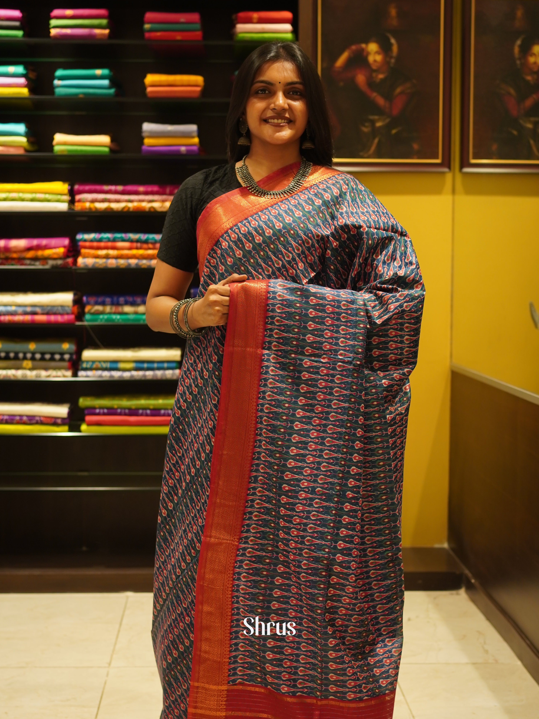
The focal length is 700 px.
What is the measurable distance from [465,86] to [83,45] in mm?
1502

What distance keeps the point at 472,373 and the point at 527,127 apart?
0.91 m

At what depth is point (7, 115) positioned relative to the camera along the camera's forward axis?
2.87 m

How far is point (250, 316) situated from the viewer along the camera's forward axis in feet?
4.35

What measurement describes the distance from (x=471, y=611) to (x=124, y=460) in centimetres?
153

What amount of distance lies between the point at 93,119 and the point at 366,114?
112 cm

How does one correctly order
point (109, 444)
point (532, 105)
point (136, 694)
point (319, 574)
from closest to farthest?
point (319, 574)
point (136, 694)
point (532, 105)
point (109, 444)

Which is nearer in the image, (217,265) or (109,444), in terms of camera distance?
(217,265)

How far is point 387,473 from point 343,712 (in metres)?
0.46

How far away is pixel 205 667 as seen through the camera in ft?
4.48

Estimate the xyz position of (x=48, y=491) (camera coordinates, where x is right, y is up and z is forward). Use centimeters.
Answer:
(-94, -56, 298)

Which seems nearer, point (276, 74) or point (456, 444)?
point (276, 74)

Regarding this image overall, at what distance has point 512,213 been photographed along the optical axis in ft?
7.82

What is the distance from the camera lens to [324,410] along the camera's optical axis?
132cm

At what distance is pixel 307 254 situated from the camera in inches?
54.1

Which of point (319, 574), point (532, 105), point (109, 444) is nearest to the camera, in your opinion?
point (319, 574)

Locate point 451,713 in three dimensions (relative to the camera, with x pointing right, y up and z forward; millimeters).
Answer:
(496, -961, 1905)

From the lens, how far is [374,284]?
135cm

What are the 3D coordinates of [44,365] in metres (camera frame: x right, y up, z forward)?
(-0.89, -0.02, 2.78)

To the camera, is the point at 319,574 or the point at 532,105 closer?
the point at 319,574

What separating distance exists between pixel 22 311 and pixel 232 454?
5.59 ft

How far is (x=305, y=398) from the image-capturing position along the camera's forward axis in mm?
1325

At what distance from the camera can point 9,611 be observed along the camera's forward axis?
8.37 ft
